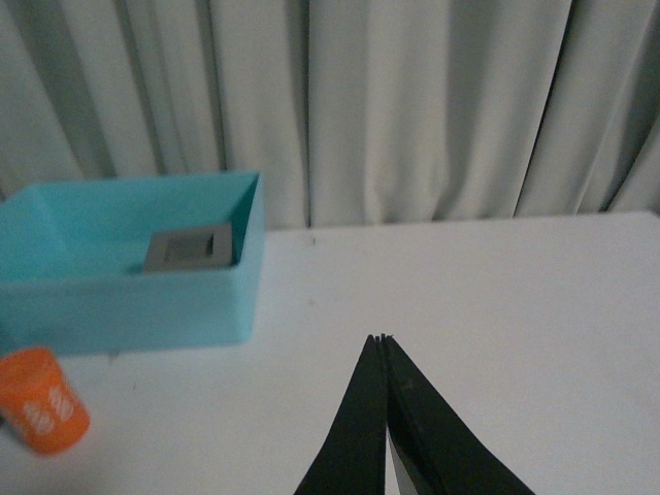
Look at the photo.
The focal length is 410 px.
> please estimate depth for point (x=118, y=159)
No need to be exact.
I'd estimate 551 millimeters.
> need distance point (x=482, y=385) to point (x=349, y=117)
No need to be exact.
They're about 353 millimeters apart.
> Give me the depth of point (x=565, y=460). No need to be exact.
Close to 329 millimeters.
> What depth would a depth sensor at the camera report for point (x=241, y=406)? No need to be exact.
It's about 376 millimeters away.
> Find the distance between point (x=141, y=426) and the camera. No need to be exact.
Looks like 362 millimeters.
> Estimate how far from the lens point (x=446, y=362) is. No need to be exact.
About 417 millimeters.
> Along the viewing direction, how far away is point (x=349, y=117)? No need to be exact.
Its depth is about 529 millimeters.
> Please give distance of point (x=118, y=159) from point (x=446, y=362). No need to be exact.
Best guess: 488 millimeters.
